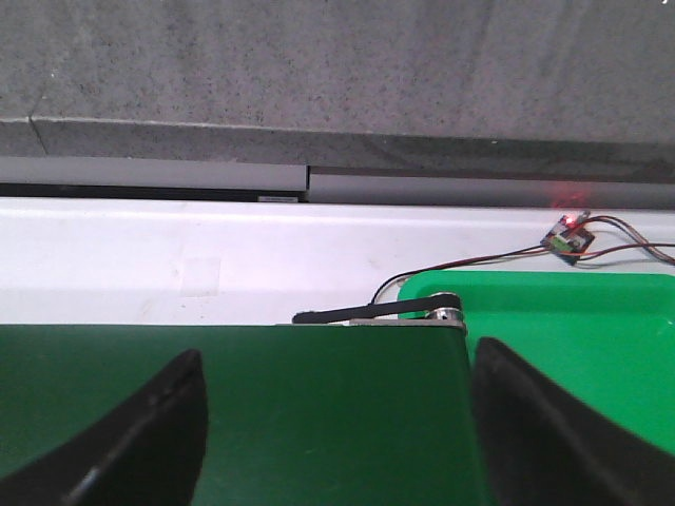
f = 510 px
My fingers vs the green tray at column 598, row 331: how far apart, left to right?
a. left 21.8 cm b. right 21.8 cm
b.

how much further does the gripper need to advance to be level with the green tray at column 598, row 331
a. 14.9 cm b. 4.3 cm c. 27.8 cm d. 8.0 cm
c.

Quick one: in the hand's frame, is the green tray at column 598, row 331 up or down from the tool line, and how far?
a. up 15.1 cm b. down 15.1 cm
b.

